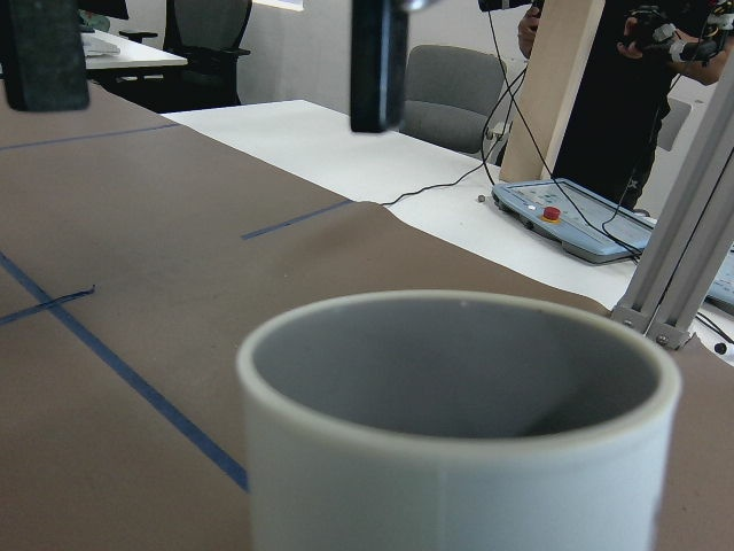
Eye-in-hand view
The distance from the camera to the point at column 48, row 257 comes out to 20.4 in.
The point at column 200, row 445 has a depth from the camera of 13.7 in.
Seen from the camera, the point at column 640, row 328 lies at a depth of 20.3 in.
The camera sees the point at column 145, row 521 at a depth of 11.7 in.
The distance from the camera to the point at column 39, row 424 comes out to 13.6 in.
